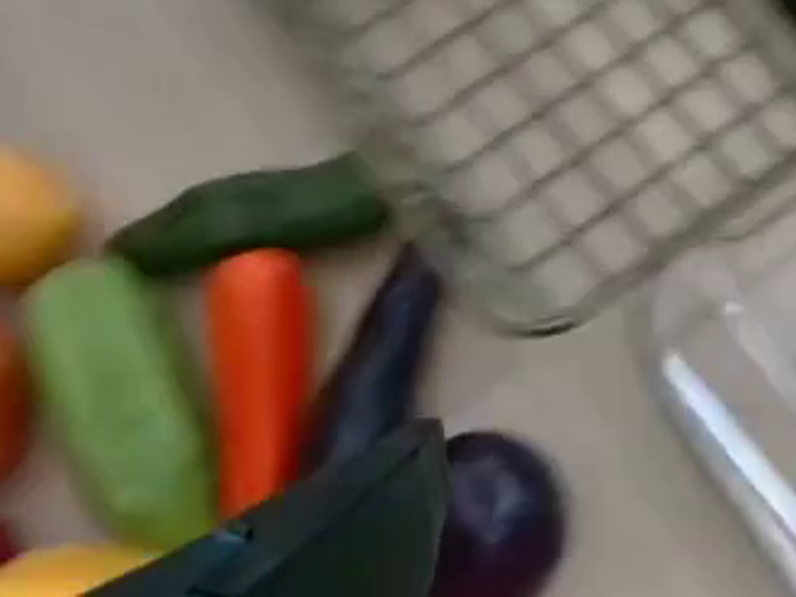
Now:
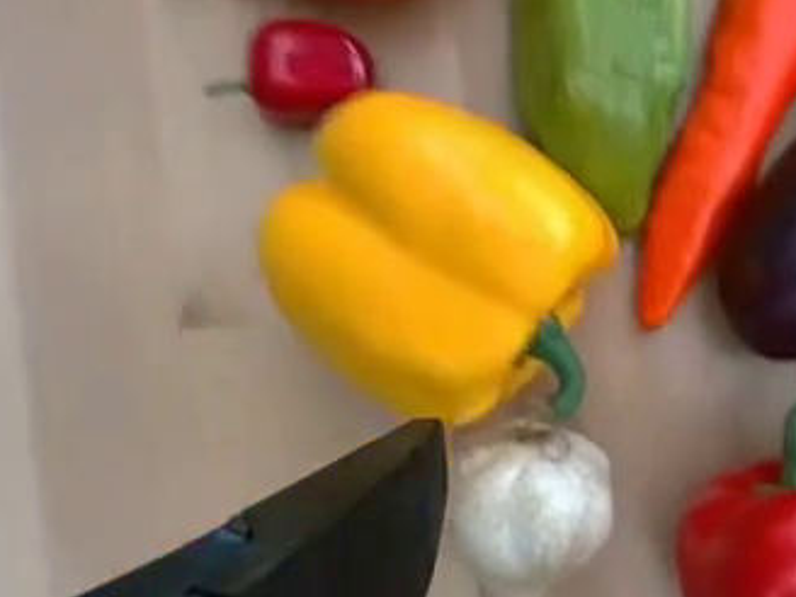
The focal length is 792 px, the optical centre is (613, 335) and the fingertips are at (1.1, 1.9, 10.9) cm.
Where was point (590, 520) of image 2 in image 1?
out of view
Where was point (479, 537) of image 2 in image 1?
out of view
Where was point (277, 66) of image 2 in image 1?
out of view
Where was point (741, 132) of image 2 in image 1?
[256, 455]
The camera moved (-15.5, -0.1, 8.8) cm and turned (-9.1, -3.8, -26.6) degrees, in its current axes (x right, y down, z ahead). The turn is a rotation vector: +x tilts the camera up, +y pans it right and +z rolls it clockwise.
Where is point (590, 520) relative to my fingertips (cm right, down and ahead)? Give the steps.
Same point in image 1: out of view, so can't triangulate
Depth ≈ 21.3 cm
Right of the camera = (x - centre x) * depth / focal length = (590 - 613) * 21.3 / 792 = -0.6 cm
Down from the camera = (y - centre y) * depth / focal length = (520 - 335) * 21.3 / 792 = 5.0 cm
Offset = (right, down, depth) - fingertips = (-0.6, 5.0, 21.3) - (1.1, 1.9, 10.9) = (-1.7, 3.1, 10.4) cm
Between the fingers? no
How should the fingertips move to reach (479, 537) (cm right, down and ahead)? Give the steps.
Same point in image 1: out of view, so can't triangulate
Depth ≈ 20.5 cm
Right of the camera = (x - centre x) * depth / focal length = (479 - 613) * 20.5 / 792 = -3.5 cm
Down from the camera = (y - centre y) * depth / focal length = (537 - 335) * 20.5 / 792 = 5.2 cm
Offset = (right, down, depth) - fingertips = (-3.5, 5.2, 20.5) - (1.1, 1.9, 10.9) = (-4.6, 3.3, 9.6) cm
Between the fingers? no
